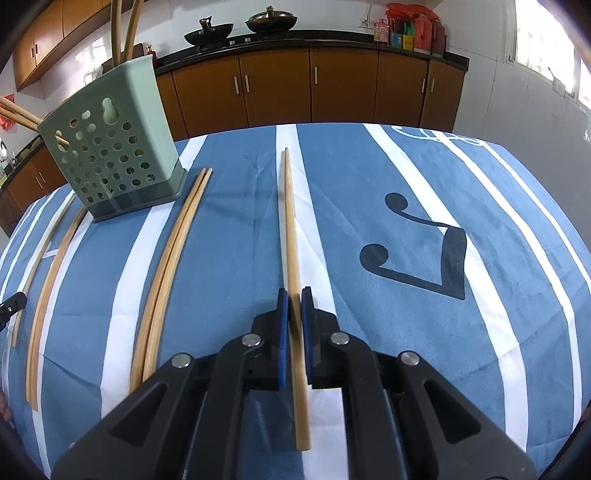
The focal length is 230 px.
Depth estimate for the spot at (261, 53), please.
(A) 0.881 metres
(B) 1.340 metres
(A) 0.881 metres

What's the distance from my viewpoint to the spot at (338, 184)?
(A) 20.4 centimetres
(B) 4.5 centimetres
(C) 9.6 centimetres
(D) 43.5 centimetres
(A) 20.4 centimetres

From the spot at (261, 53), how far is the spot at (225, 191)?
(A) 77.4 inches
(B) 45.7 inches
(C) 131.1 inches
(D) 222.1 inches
(B) 45.7 inches

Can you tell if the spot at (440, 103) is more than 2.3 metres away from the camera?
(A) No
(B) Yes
(A) No

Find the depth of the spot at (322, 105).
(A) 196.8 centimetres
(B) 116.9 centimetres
(B) 116.9 centimetres

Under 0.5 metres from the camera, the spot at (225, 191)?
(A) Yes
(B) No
(A) Yes

